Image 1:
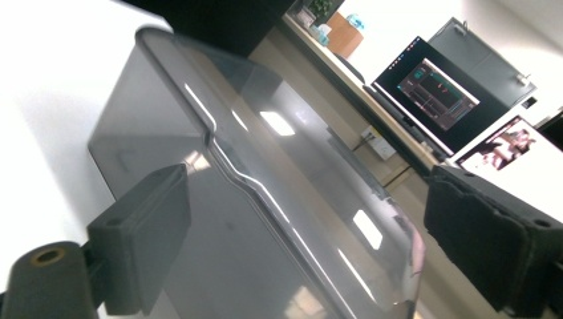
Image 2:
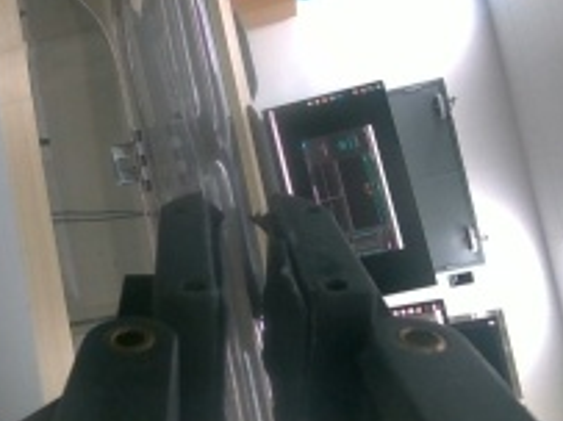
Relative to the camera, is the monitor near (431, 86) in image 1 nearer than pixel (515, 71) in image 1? Yes
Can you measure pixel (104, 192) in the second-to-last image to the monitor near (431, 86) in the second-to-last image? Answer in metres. Roughly 1.716 m
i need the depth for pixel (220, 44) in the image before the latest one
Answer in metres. Roughly 1.343 m
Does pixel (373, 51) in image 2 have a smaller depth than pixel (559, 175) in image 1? No
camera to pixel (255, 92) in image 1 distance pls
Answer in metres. Roughly 0.228 m
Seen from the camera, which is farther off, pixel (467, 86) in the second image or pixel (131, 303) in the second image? Pixel (467, 86) in the second image
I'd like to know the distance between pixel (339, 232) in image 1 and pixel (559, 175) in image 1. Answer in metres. Roughly 1.686 m
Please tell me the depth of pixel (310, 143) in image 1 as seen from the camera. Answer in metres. Roughly 0.231 m
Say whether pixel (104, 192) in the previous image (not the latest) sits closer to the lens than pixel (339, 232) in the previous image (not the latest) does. No
